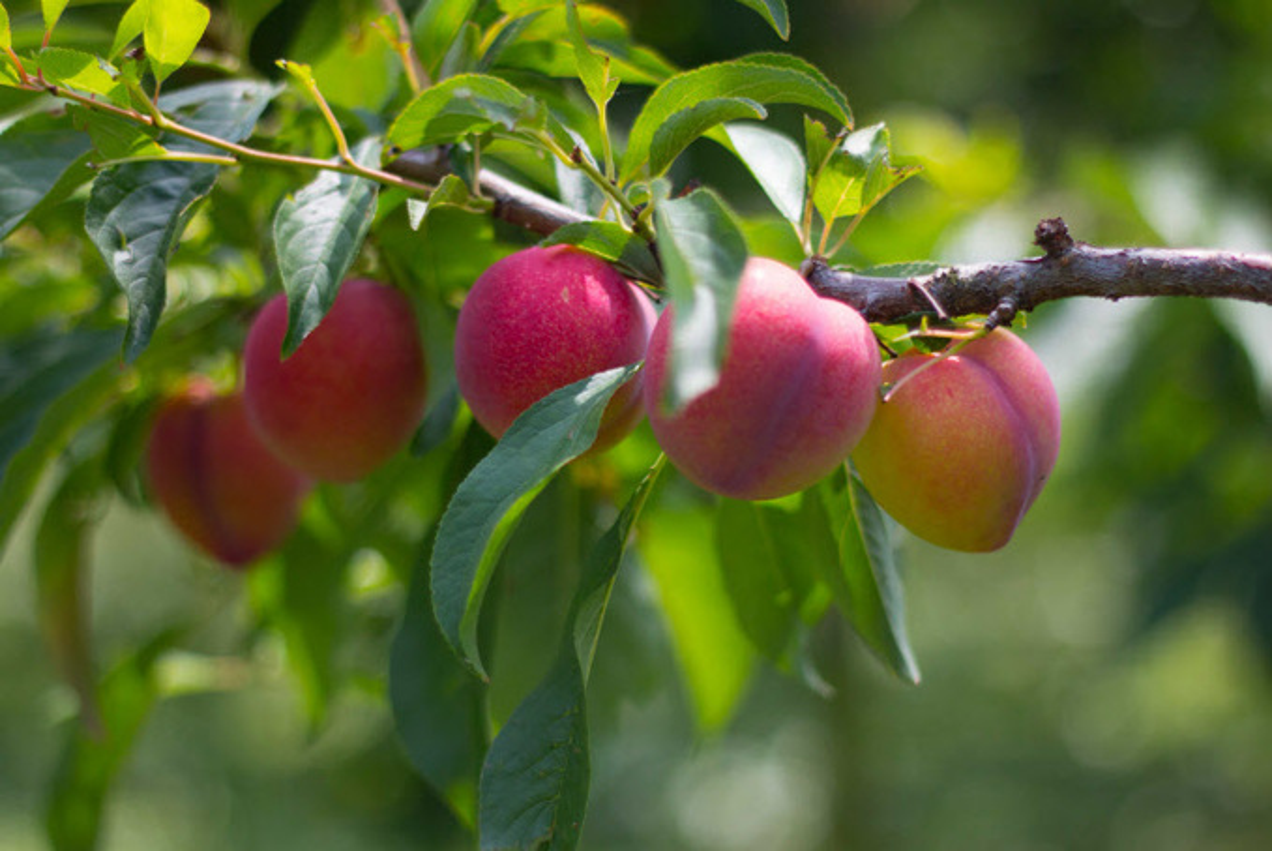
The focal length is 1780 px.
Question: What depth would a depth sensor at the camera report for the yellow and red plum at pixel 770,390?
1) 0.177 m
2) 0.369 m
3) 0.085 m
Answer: 2

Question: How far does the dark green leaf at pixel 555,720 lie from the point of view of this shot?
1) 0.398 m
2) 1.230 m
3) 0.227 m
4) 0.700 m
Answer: 1

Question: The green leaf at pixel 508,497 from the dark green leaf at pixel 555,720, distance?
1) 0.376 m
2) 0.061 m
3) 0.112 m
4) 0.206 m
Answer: 2

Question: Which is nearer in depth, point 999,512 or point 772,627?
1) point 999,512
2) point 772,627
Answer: 1

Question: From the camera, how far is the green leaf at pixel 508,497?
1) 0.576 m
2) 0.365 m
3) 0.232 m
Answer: 2

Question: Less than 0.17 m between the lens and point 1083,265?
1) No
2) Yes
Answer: 1

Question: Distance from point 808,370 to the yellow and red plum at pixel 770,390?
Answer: 0.009 m

